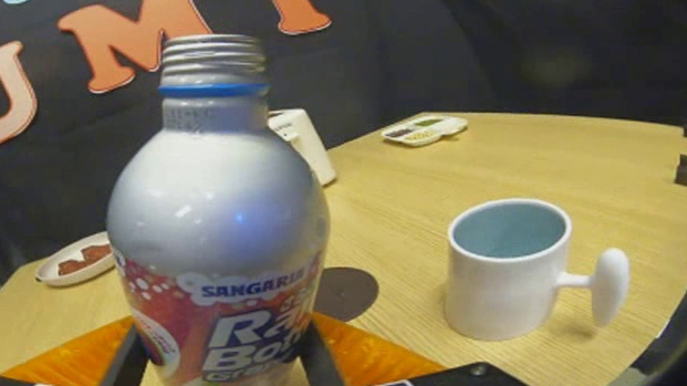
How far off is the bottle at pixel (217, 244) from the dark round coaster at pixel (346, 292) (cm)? 23.7 cm
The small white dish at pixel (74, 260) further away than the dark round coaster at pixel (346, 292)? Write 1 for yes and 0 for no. 1
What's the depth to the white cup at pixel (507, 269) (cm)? 17.6 cm
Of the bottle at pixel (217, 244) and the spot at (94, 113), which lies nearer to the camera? the bottle at pixel (217, 244)
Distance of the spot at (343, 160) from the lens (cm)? 65.5 cm
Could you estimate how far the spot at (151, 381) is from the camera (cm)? 22.5 cm
